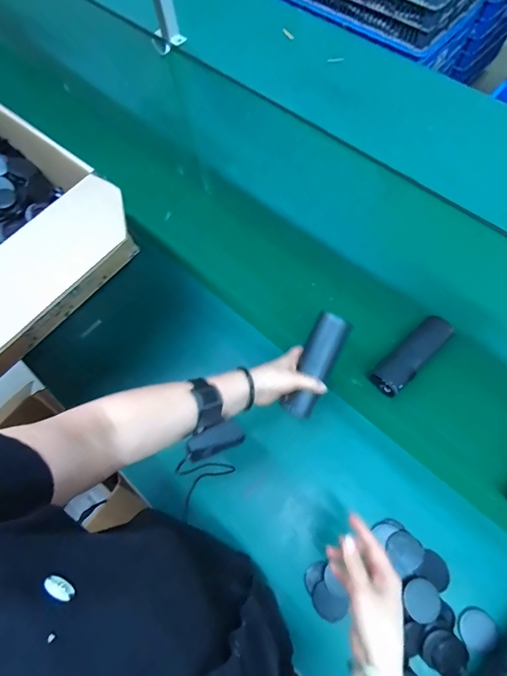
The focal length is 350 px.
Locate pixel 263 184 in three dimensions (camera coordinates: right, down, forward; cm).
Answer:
(4.4, -65.5, 149.2)

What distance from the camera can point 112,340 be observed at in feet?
2.38

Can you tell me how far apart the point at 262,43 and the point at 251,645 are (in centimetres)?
140.6

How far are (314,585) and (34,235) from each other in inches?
26.08

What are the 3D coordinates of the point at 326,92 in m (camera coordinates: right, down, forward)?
(0.246, -0.828, 1.180)

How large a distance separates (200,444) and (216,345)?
1.409 feet

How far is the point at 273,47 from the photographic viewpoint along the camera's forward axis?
3.561 feet

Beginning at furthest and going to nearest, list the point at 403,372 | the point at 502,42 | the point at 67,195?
the point at 502,42, the point at 403,372, the point at 67,195

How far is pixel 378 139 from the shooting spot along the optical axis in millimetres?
1263

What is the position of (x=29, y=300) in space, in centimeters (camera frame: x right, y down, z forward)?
(-35.4, -5.9, 55.3)

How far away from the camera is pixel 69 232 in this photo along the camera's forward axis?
1.741 feet

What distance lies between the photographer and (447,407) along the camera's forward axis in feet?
2.04

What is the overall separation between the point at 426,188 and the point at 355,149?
0.980 feet

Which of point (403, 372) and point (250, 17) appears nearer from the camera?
point (403, 372)

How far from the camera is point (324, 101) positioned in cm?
120.2

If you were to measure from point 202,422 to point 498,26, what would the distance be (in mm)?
2300

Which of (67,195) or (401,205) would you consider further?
(401,205)

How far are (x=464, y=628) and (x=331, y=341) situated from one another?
0.45 meters

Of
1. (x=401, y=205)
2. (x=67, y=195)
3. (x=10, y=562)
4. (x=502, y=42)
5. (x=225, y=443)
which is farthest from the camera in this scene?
(x=502, y=42)

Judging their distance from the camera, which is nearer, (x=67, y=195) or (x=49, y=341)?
(x=67, y=195)

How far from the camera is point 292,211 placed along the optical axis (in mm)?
1521

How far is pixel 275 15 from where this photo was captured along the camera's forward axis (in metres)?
1.04

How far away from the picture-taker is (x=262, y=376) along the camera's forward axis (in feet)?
1.62
